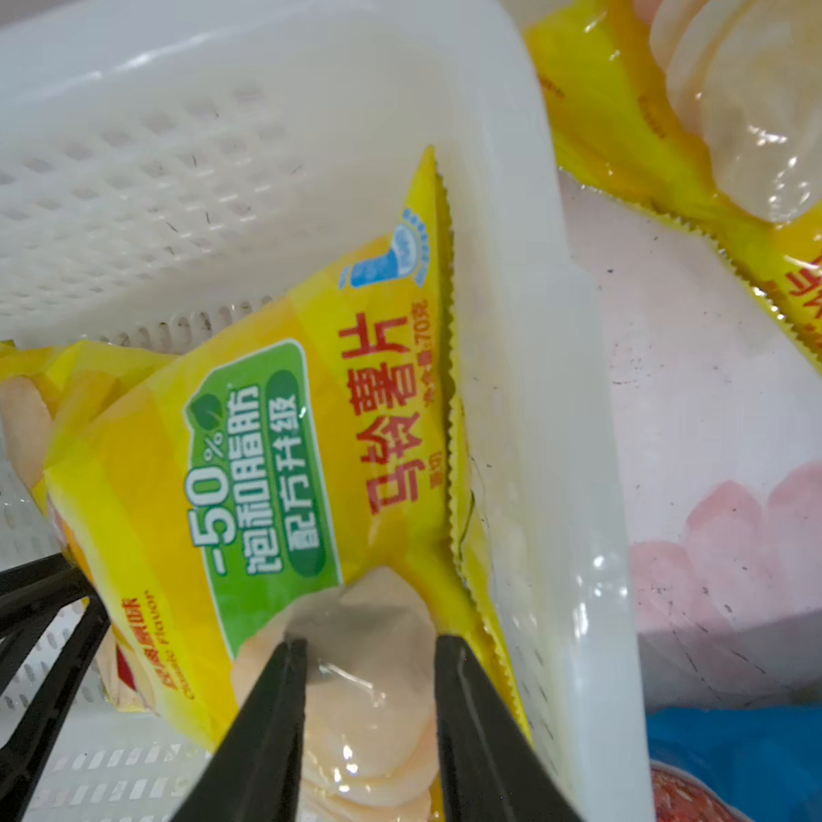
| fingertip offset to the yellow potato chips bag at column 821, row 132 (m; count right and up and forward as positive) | (0.111, 0.093, 0.067) |
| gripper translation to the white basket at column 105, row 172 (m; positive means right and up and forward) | (-0.067, 0.084, 0.065) |
